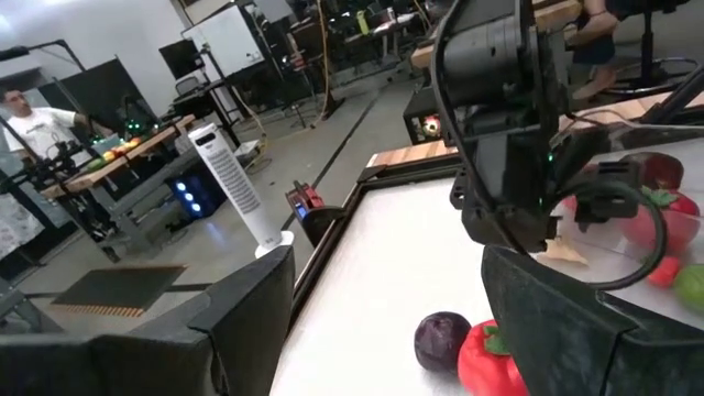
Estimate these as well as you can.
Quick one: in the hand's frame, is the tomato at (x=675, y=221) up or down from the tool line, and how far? Down by 3.1in.
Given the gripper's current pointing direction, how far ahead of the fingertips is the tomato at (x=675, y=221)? 8.6in.
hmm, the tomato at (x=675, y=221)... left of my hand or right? Right.
